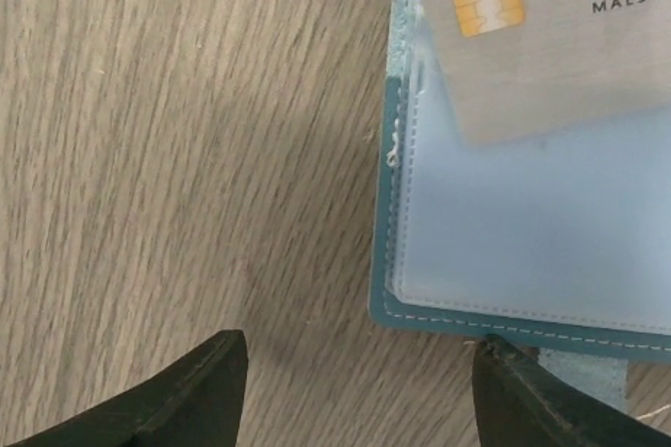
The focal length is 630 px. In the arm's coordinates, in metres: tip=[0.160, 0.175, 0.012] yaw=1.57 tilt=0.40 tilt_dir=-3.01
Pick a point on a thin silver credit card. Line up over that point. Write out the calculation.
Thin silver credit card: pixel (660, 22)
Going straight down, the gripper lands at: (355, 332)
Offset right in the picture ~ 0.052 m
Offset up in the picture ~ 0.074 m
Picture right, in the arm's axes = (cos(yaw), sin(yaw)) = (cos(1.57), sin(1.57)) = (0.001, 1.000)
Picture up, in the arm's axes = (-sin(yaw), cos(yaw)) = (-1.000, 0.001)
Move = offset right * picture right + offset up * picture up = 0.052 * (0.001, 1.000) + 0.074 * (-1.000, 0.001) = (-0.074, 0.052) m
Goal = tip + move = (0.160, 0.175) + (-0.074, 0.052) = (0.086, 0.227) m
Distance to move = sqrt((-0.074)**2 + 0.052**2) = 0.090 m
Lined up to begin with (within 0.02 m)? 0.090 >= 0.02, so no
